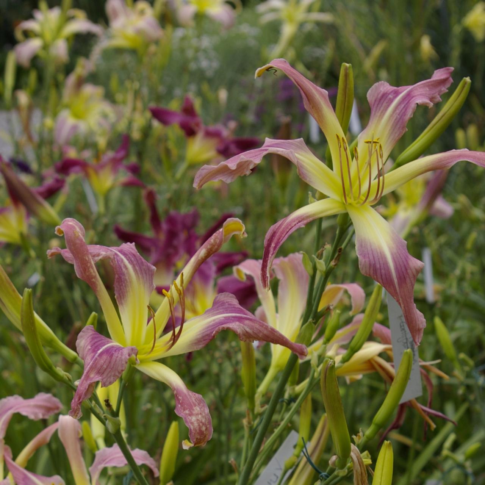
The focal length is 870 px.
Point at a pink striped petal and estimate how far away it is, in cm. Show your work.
Location: (283, 150)
Opposite edges: (204, 166), (334, 174)
Span in pixels = sqrt((334 - 204)**2 + (174 - 166)**2) = 130 px
Real span ~ 8.3 cm
Distance = focal length * real span / span in pixels = 870 * 8.3 / 130 = 55.5 cm
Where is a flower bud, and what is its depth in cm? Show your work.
Location: (334, 412)
Opposite edges: (326, 359), (344, 465)
Span in pixels = sqrt((344 - 326)**2 + (465 - 359)**2) = 108 px
Real span ~ 6.5 cm
Distance = focal length * real span / span in pixels = 870 * 6.5 / 108 = 52.4 cm
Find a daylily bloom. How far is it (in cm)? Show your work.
Location: (150, 333)
Opposite edges: (47, 251), (301, 356)
Span in pixels = sqrt((301 - 47)**2 + (356 - 251)**2) = 275 px
Real span ~ 17.1 cm
Distance = focal length * real span / span in pixels = 870 * 17.1 / 275 = 54.1 cm
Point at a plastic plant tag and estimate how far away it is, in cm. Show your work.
Location: (401, 346)
Opposite edges: (388, 294), (415, 396)
Span in pixels = sqrt((415 - 388)**2 + (396 - 294)**2) = 106 px
Real span ~ 7.1 cm
Distance = focal length * real span / span in pixels = 870 * 7.1 / 106 = 58.3 cm
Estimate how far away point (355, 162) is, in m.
0.59
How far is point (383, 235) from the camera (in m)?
0.53
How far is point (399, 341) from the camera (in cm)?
58.0
